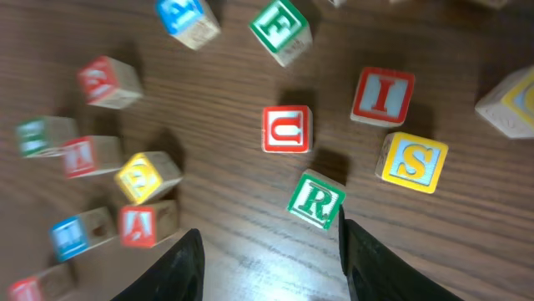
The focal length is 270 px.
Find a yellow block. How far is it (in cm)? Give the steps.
Location: (138, 179)
Opposite edges: (126, 163), (150, 194)
Span in pixels = √((150 − 126)² + (194 − 163)²) = 39 px
Actual span ≈ 3.1 cm
Distance = focal length × actual span / span in pixels = 270 × 3.1 / 39 = 21.5 cm
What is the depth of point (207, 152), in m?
0.224
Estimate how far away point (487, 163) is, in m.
0.174
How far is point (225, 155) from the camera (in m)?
0.220
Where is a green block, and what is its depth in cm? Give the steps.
Location: (319, 195)
Opposite edges: (295, 188), (338, 210)
Span in pixels = √((338 − 295)² + (210 − 188)²) = 48 px
Actual span ≈ 2.9 cm
Distance = focal length × actual span / span in pixels = 270 × 2.9 / 48 = 16.3 cm
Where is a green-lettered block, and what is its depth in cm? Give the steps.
Location: (45, 132)
Opposite edges: (46, 116), (48, 155)
Span in pixels = √((48 − 46)² + (155 − 116)²) = 39 px
Actual span ≈ 3.5 cm
Distance = focal length × actual span / span in pixels = 270 × 3.5 / 39 = 24.2 cm
